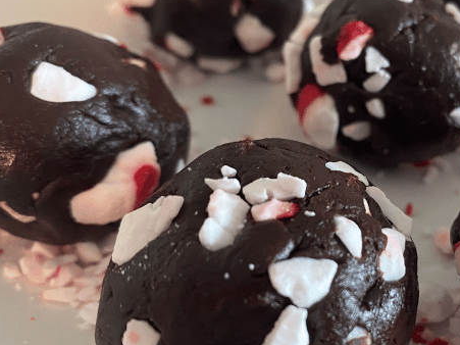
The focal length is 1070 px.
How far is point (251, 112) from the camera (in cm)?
16.2
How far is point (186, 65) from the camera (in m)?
0.17
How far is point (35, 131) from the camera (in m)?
0.12
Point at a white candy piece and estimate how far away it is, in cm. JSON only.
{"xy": [115, 188], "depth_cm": 13.0}
